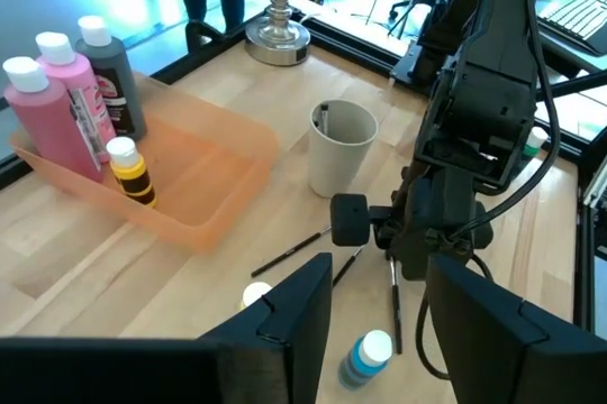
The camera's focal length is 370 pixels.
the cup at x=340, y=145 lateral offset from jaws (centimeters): left 1.7
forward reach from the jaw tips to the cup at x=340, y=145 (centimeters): 32.7
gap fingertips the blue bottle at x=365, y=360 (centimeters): 23.5
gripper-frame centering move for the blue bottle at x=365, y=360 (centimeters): right 0.7 / down 17.8
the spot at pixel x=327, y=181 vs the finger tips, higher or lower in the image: higher
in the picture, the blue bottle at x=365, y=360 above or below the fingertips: below
